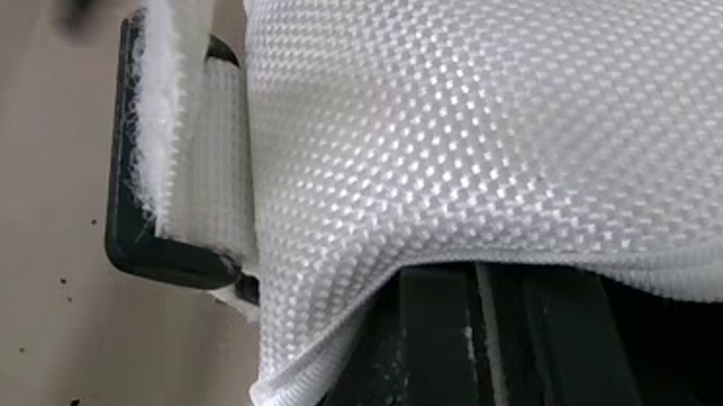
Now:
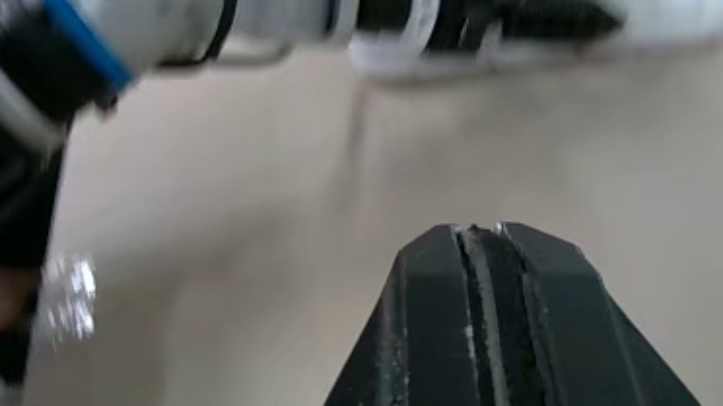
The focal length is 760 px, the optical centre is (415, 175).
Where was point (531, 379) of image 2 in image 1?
on the gripper
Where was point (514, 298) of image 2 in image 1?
on the gripper
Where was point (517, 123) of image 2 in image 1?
out of view
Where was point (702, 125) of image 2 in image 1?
out of view
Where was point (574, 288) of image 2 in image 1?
on the gripper
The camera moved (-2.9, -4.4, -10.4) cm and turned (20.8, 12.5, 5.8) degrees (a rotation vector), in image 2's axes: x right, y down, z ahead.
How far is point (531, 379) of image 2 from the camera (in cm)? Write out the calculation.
Match in image 1: it moves with the camera, so can't triangulate
Depth by eye ≈ 6.3 cm
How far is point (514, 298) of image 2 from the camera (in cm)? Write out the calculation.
Match in image 1: it moves with the camera, so can't triangulate
Depth by eye ≈ 7.2 cm
